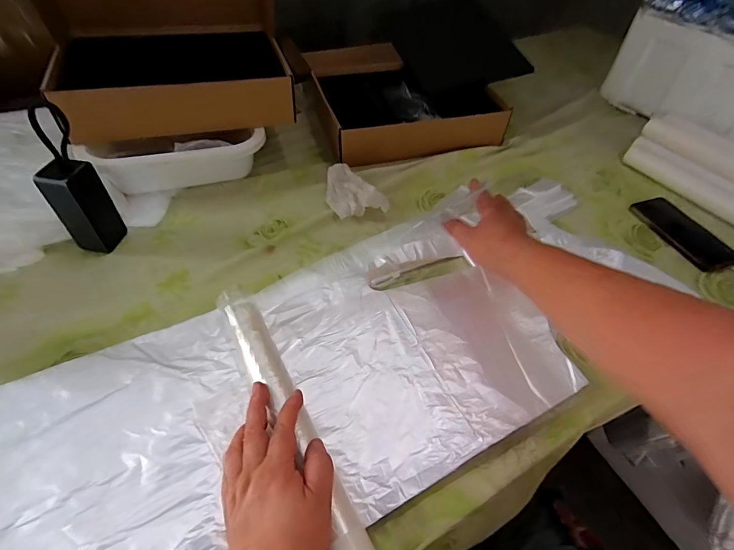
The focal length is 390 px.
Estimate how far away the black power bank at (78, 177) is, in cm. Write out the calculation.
Endpoints: (27, 109), (108, 253)
Real size ≈ 22.5 cm
Apparent size = √((108 - 27)² + (253 - 109)²) = 165 px
Depth = focal length · real size / apparent size = 390 · 22.5 / 165 = 53.2 cm
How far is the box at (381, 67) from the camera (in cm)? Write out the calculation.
Endpoints: (324, 131), (511, 108)
Real size ≈ 41.0 cm
Apparent size = √((511 - 324)² + (131 - 108)²) = 188 px
Depth = focal length · real size / apparent size = 390 · 41.0 / 188 = 85.1 cm
